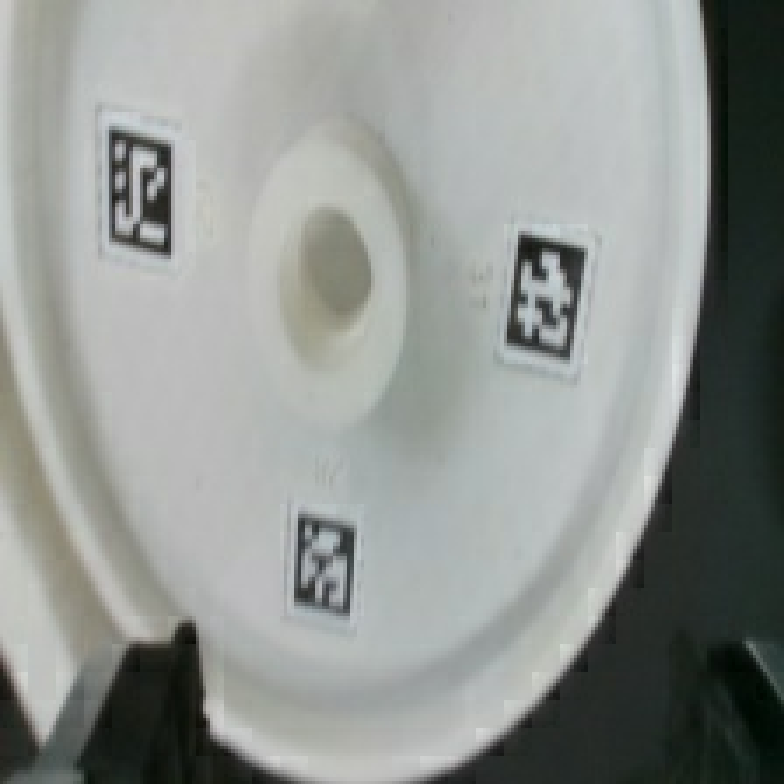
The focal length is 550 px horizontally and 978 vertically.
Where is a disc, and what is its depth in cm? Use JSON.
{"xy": [348, 341], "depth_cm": 16.6}
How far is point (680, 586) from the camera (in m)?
0.191
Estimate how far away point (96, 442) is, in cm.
18.3
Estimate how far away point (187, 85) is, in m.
0.163
